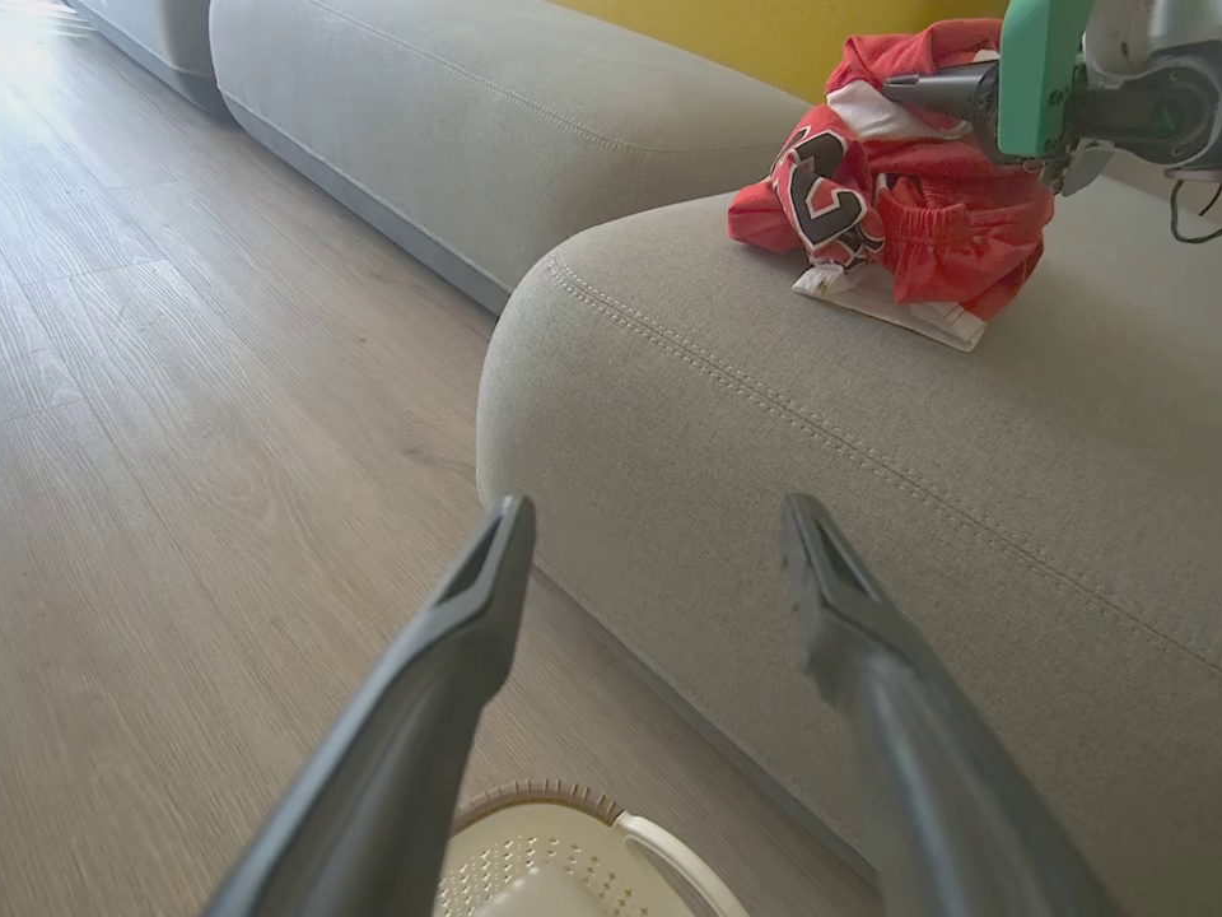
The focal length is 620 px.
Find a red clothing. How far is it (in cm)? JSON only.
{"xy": [885, 195], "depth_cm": 33.9}
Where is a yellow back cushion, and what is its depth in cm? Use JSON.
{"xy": [772, 40], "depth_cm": 104.3}
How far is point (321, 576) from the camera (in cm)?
57.7
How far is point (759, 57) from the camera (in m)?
1.066
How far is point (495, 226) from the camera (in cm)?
79.7
